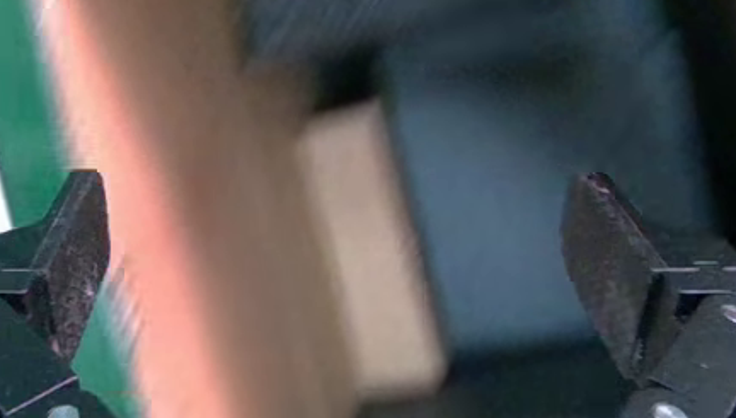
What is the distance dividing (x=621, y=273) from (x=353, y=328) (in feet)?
1.239

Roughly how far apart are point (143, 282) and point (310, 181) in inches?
8.24

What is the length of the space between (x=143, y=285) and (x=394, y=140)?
243 mm

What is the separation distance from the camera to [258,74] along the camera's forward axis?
1.409 feet

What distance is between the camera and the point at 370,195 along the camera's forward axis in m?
0.491

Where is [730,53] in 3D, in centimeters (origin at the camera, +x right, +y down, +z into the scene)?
(21.4, -9.4, 46.5)

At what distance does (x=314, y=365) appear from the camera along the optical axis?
1.464 ft

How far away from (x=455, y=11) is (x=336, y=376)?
0.238 meters

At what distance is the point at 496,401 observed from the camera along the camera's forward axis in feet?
1.520

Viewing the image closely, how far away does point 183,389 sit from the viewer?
0.309 metres

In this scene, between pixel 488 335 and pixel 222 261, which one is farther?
pixel 488 335

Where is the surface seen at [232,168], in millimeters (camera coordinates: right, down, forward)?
(-71, -21, 382)

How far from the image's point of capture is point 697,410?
0.094 m

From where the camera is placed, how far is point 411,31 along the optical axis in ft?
1.284

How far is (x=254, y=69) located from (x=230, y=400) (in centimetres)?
18.4

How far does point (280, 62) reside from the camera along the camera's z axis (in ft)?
1.326

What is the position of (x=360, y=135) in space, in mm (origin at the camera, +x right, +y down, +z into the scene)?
(-6, -48, 485)

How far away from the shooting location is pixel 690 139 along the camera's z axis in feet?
1.542

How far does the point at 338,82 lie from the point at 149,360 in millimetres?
276
